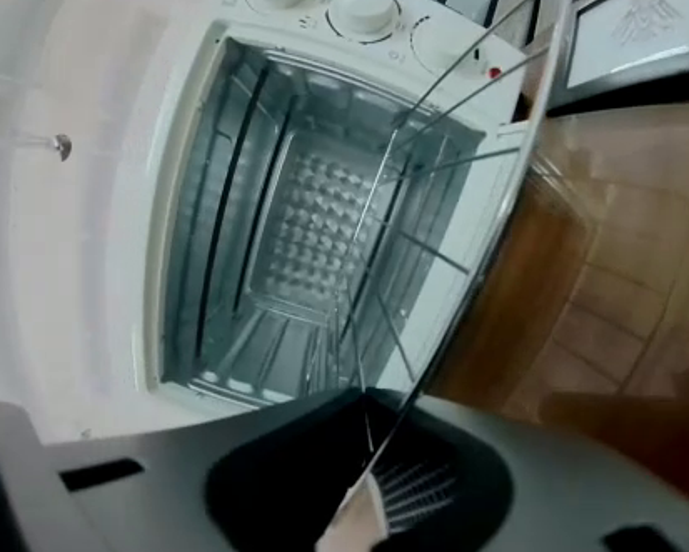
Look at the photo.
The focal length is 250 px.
What's the depth to point x=197, y=165? [centimetres] Roughly is fine.
Answer: Maybe 19 centimetres.
Which sits further from the lens, point x=170, y=416 or point x=317, y=175?
Answer: Point x=317, y=175 is the more distant one.
Answer this for the image: point x=177, y=277 closer to the camera than point x=306, y=265?
Answer: Yes.
please estimate depth for point x=316, y=225
[centimetres] Roughly is fine.
Answer: I'd say 42 centimetres.
What depth would a depth sensor at the camera report for point x=174, y=352? [centimetres] Roughly is fine.
Answer: 24 centimetres or so.
From point x=170, y=416, how far is point x=317, y=175? [centimetres] Roughly is fine.
Answer: Estimated: 37 centimetres.
From point x=306, y=265, how far is point x=174, y=352? [centimetres] Roughly is fine.
Answer: 25 centimetres or so.
